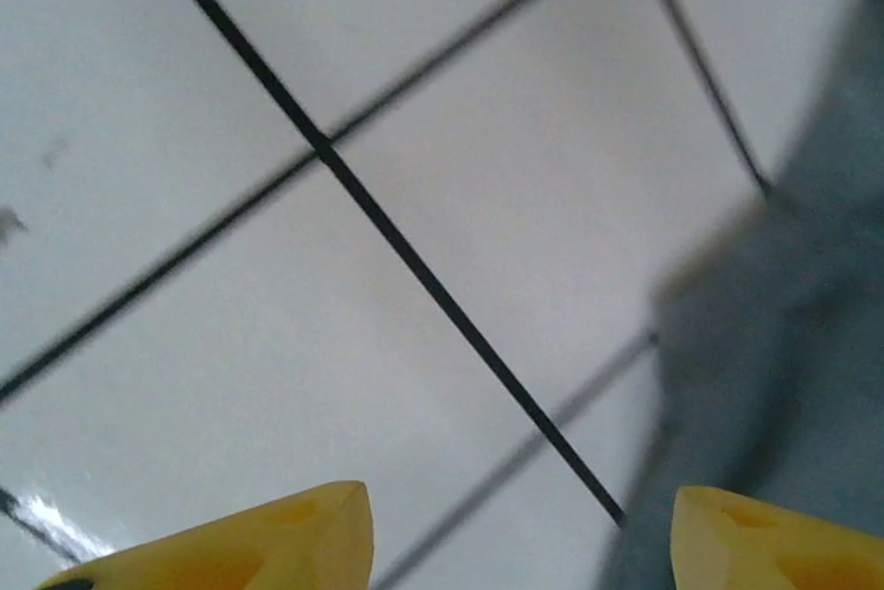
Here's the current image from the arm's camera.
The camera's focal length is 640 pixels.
<question>Distance from the end of the fingers to the fabric at (x=846, y=360), please. Measure in centimeters.</question>
<answer>16.3</answer>
